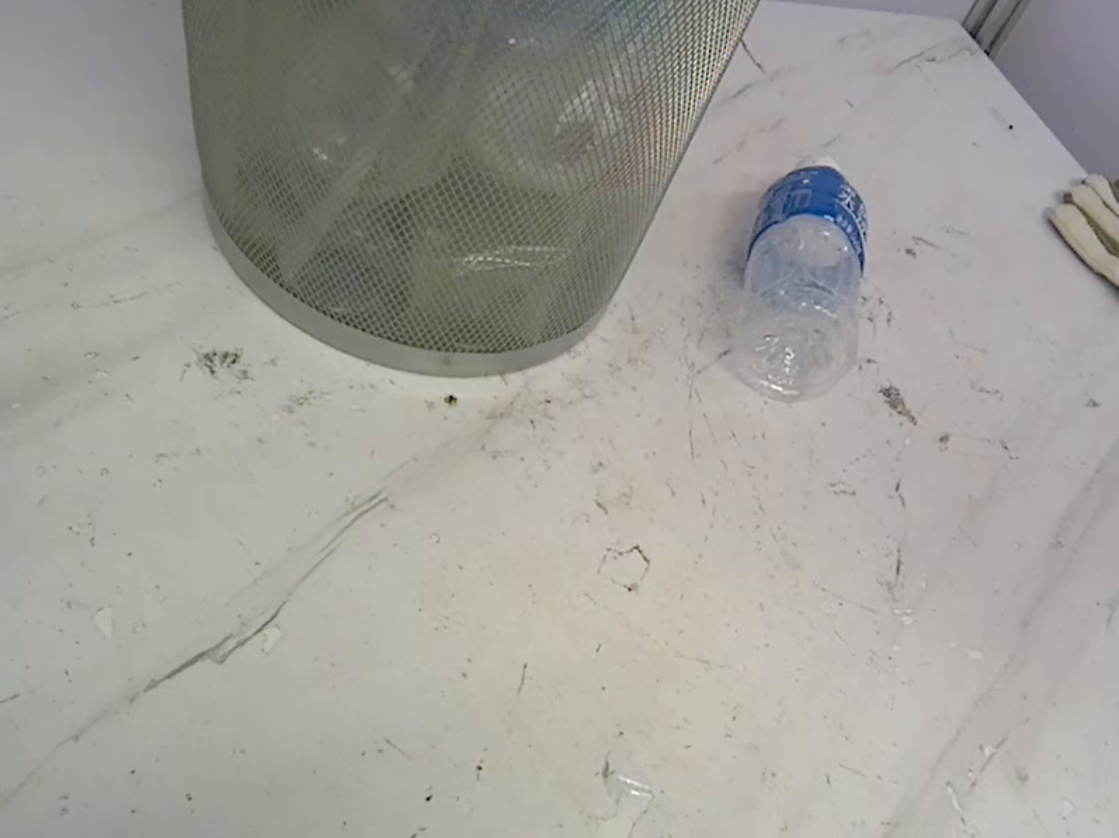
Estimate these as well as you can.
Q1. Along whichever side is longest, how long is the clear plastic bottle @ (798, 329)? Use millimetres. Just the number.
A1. 129

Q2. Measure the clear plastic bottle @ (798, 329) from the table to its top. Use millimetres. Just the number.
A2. 62

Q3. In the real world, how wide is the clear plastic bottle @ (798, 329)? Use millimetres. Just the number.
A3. 57

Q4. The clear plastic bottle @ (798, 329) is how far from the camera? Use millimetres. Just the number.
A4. 487

